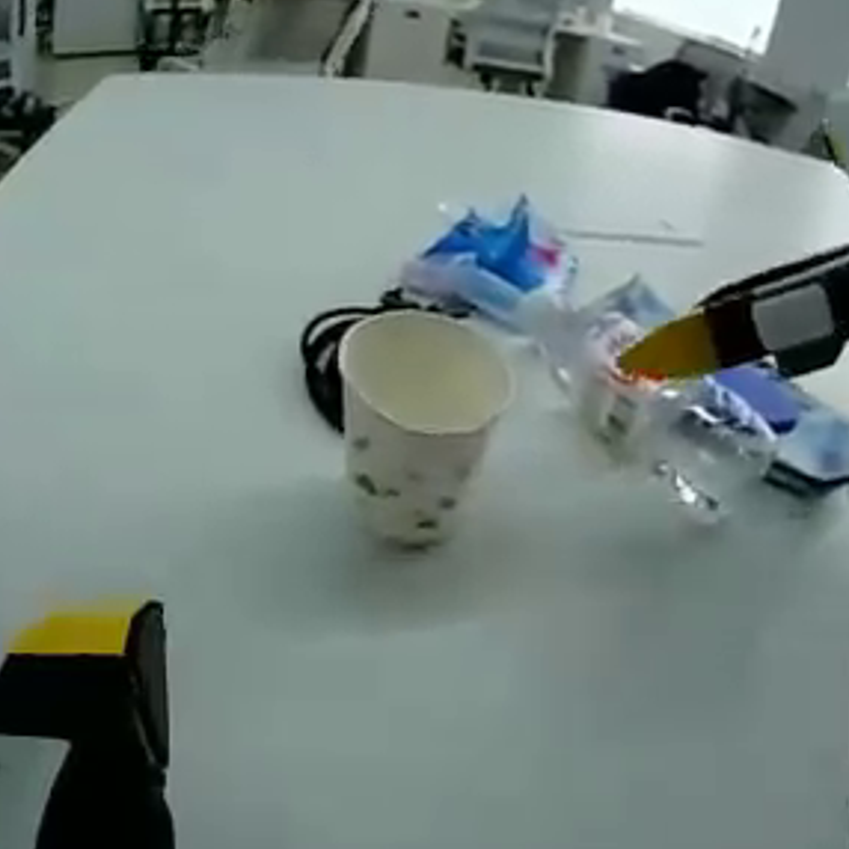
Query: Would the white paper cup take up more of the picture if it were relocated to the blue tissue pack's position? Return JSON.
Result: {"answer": "no"}
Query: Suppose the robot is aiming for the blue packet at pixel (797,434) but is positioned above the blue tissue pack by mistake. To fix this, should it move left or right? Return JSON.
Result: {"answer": "right"}
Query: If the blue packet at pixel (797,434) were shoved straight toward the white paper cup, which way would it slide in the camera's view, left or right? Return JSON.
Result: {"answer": "left"}
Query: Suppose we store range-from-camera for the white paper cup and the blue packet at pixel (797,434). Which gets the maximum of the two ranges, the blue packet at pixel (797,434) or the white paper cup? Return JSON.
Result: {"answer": "the blue packet"}
